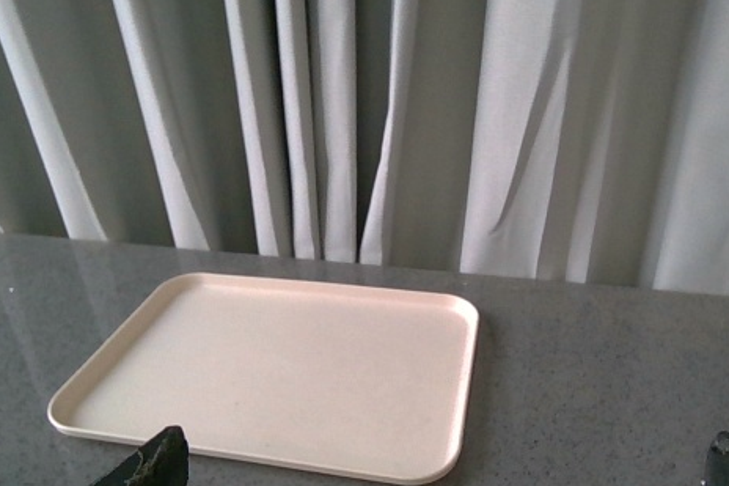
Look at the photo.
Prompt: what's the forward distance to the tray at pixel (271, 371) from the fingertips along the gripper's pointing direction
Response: The tray at pixel (271, 371) is 33.7 cm ahead.

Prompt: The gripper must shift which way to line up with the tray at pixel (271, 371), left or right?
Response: Pretty sure it's left.

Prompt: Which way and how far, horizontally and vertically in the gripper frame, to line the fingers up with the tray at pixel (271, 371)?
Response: It's 11.1 cm to the left and 23.0 cm down.

